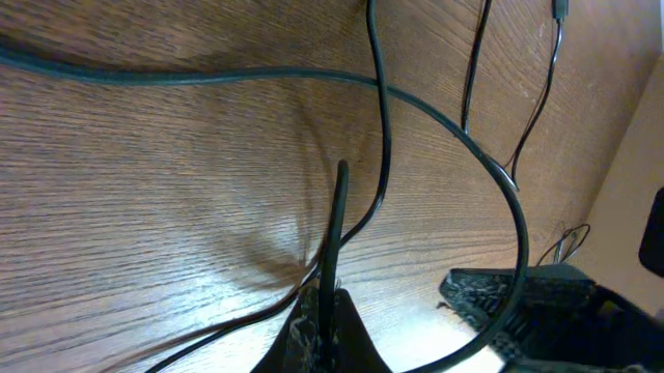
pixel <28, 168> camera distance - 92 mm
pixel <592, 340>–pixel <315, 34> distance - 213 mm
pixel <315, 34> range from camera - 139 mm
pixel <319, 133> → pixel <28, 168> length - 104 mm
